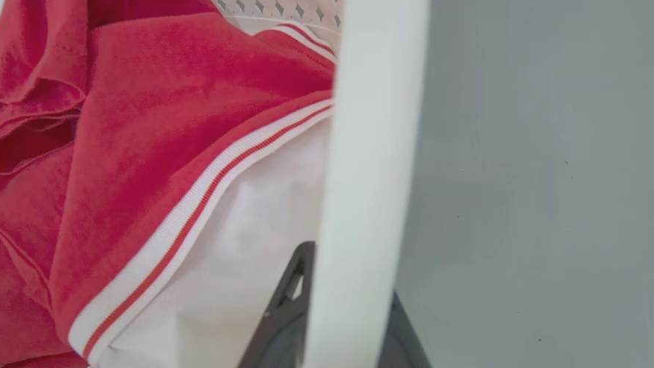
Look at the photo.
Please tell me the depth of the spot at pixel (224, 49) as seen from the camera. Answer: 5.6 inches.
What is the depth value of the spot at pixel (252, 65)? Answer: 5.7 inches.
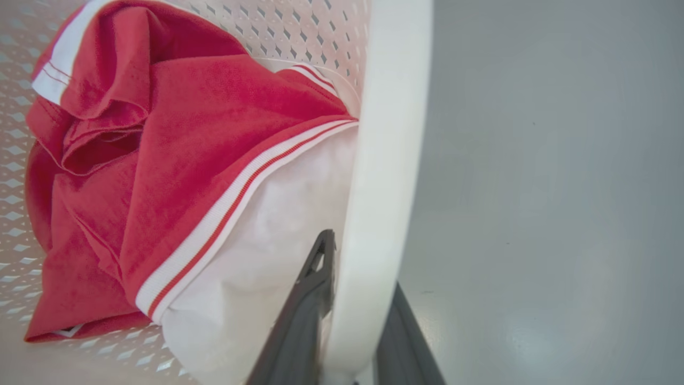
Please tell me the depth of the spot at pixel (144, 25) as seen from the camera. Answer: 4.8 inches.
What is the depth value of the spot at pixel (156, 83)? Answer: 4.5 inches.
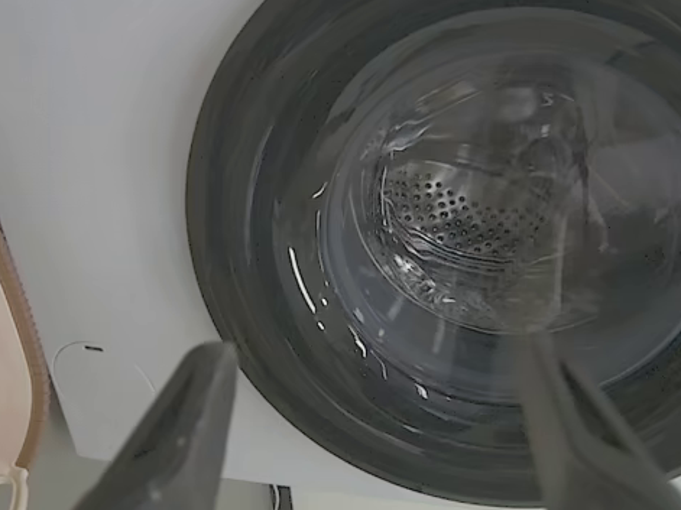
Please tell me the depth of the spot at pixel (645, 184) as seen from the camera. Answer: 21.2 inches.
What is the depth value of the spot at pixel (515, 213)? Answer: 23.3 inches.
